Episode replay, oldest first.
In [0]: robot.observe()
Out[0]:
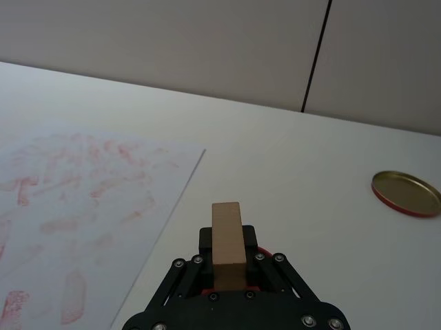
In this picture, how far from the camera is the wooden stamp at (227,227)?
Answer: 16.2 cm.
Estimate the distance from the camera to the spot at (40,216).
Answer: 22.8 cm.
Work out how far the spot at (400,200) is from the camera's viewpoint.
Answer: 26.7 cm.
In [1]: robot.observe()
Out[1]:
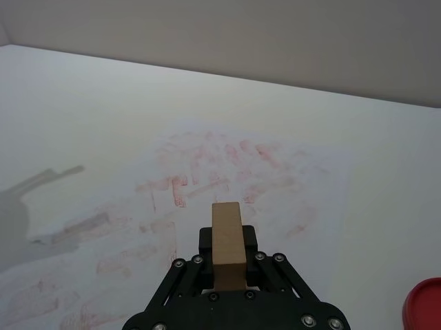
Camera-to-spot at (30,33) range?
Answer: 62.1 cm.
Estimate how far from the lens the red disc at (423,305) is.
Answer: 15.5 cm.
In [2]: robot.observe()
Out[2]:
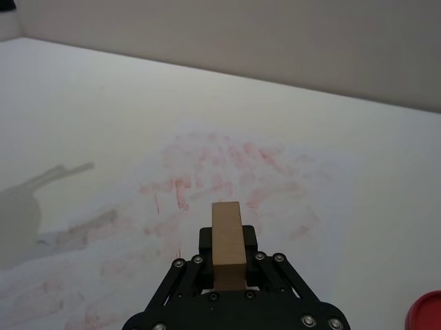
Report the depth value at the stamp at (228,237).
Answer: 15.8 cm.
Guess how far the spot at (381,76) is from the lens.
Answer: 35.2 cm.
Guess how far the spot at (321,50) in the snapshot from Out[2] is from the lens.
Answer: 37.1 cm.
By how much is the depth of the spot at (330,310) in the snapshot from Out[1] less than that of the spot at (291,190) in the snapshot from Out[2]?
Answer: 14.8 cm.
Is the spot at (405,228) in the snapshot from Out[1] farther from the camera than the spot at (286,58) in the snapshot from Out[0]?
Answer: No.
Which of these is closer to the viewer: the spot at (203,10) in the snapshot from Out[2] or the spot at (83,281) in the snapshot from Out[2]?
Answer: The spot at (83,281) in the snapshot from Out[2].
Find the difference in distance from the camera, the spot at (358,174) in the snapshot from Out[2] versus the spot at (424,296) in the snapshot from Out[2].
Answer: 10.0 cm.
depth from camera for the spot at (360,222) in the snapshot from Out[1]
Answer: 21.4 cm.
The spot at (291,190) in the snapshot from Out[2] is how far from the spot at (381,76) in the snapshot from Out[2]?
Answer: 22.6 cm.
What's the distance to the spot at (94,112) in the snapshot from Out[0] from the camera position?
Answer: 37.5 cm.
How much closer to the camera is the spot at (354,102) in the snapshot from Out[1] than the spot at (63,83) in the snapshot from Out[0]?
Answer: 8.6 cm.
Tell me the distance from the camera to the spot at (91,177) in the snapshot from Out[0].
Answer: 27.2 cm.
